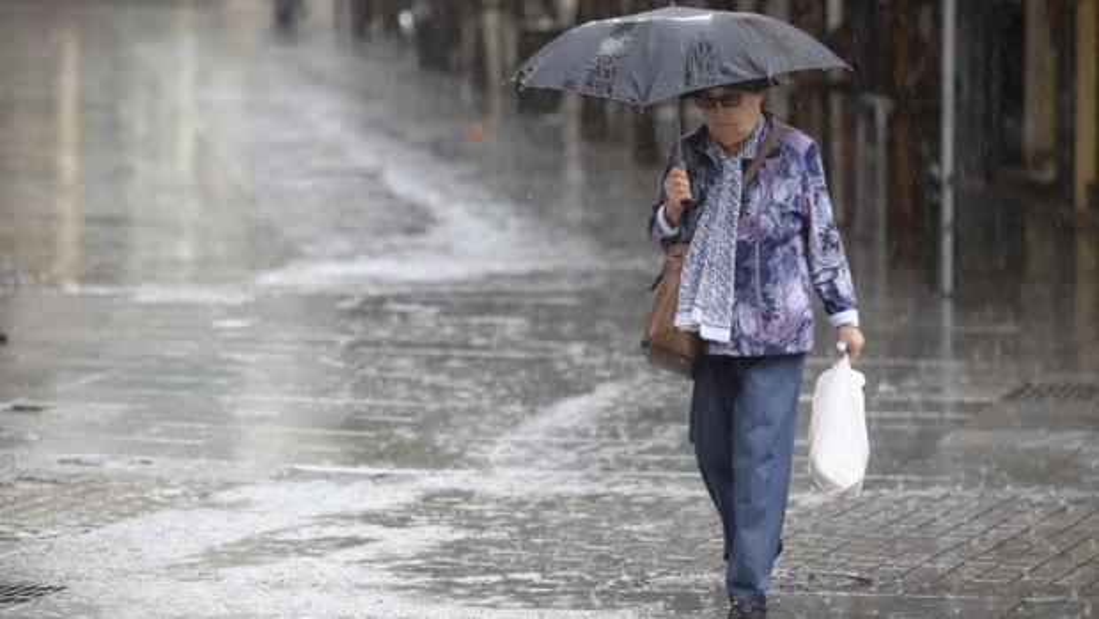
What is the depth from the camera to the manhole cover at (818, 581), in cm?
1662.5
